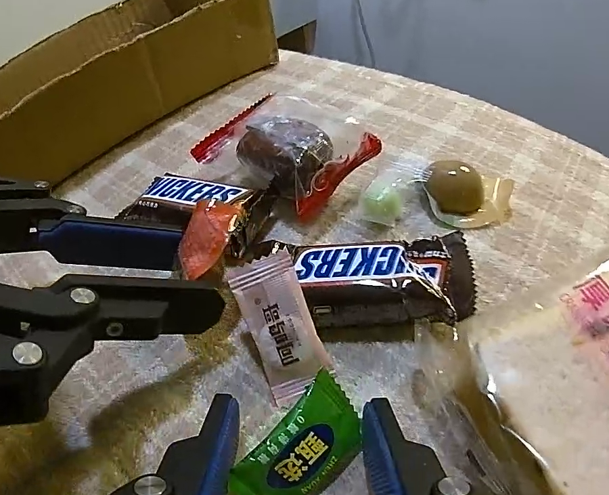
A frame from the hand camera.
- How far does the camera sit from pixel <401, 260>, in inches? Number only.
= 5.5
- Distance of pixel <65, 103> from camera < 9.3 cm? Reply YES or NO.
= NO.
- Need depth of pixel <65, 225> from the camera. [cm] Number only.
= 13.3
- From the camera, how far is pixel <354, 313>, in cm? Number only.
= 13.8
